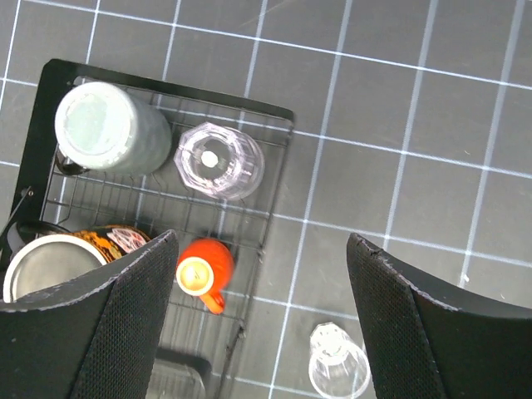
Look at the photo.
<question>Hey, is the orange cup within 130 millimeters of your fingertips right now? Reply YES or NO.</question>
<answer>NO</answer>
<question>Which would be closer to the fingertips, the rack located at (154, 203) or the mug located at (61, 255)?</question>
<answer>the mug</answer>
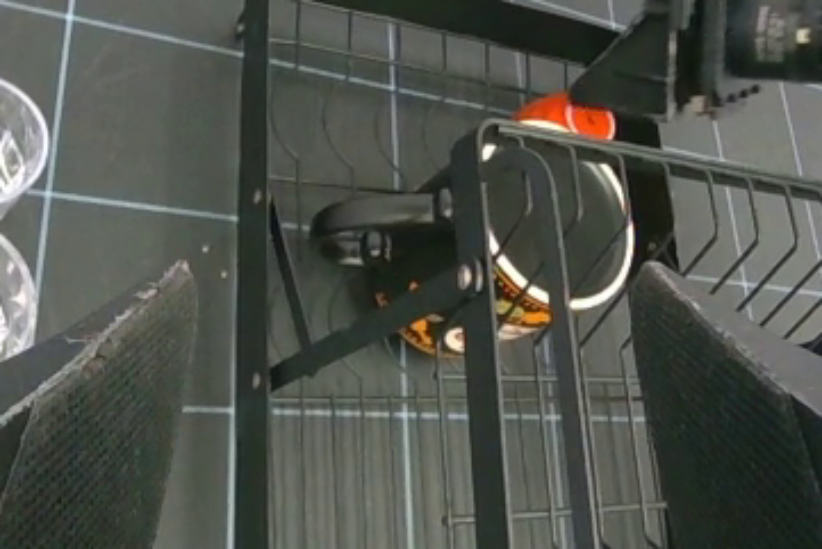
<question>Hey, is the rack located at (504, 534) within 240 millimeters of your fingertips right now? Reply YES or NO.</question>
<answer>YES</answer>
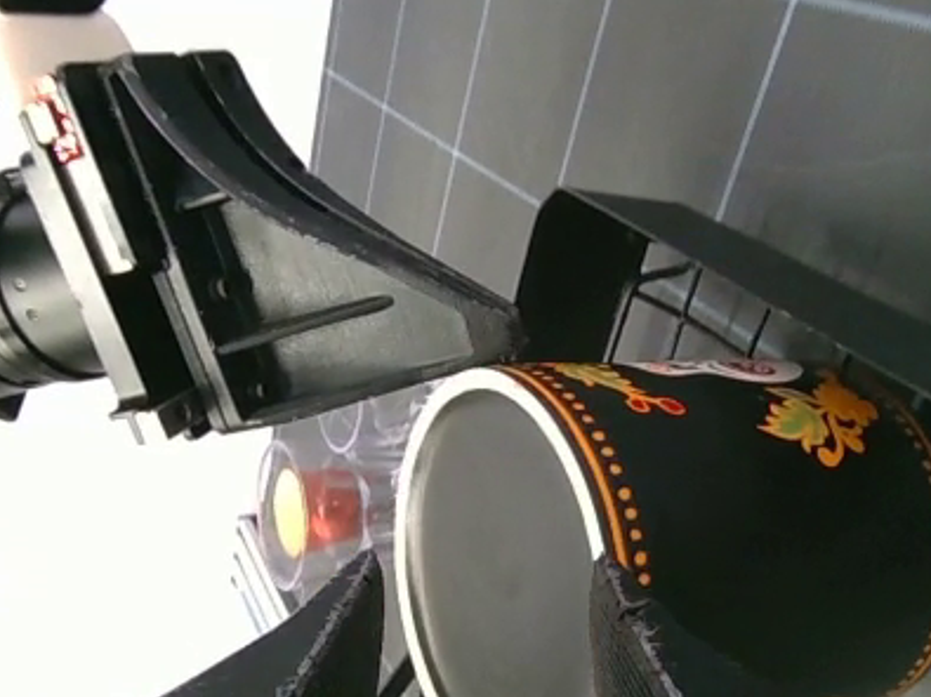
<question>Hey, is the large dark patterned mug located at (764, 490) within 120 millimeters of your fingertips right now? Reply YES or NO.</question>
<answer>YES</answer>
